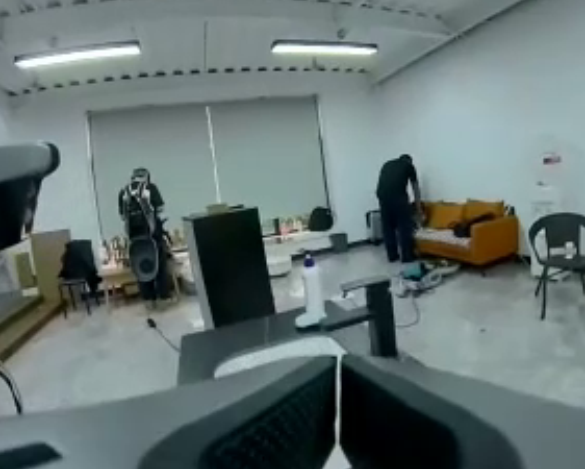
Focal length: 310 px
What's the range from the camera to the bottle seen at (311,284)? In metres, please. Digits only. Don't guess: give 'none' if it isn't shown. -> 0.90
